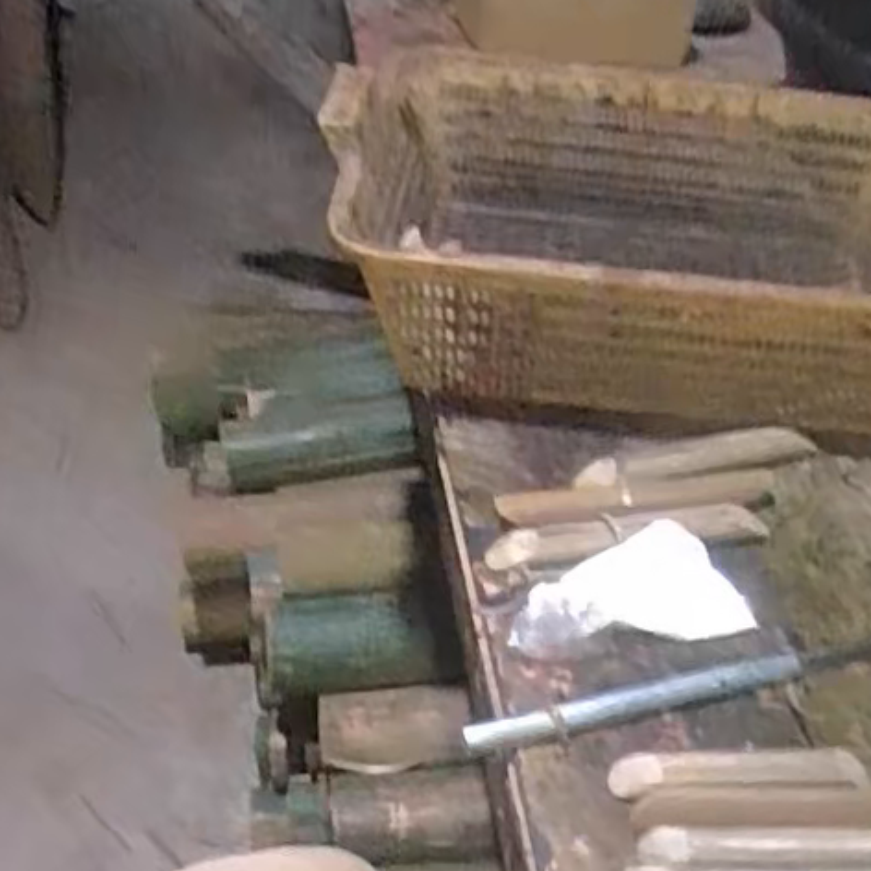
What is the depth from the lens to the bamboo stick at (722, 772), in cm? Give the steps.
Edges: (606, 778), (860, 761)
Physical size across the view ≈ 11.1 cm
Apparent size = sqrt((860 - 606)^2 + (778 - 761)^2) = 255 px
Focal length ≈ 1110 px
Distance = focal length * physical size / apparent size = 1110 * 11.1 / 255 = 48.3 cm
